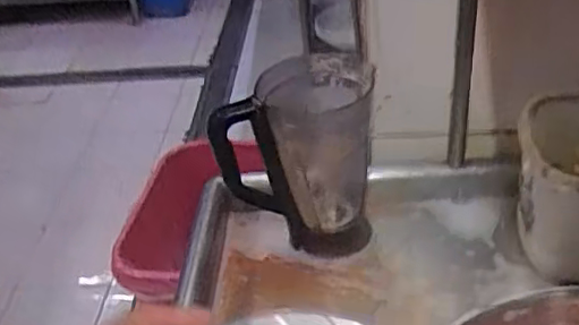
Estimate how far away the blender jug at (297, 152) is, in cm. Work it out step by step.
Edges: (316, 53), (316, 256)
True size: about 27.8 cm
Apparent size = 256 - 53 = 203 px
Focal length: about 700 px
Distance = focal length * true size / apparent size = 700 * 27.8 / 203 = 95.9 cm
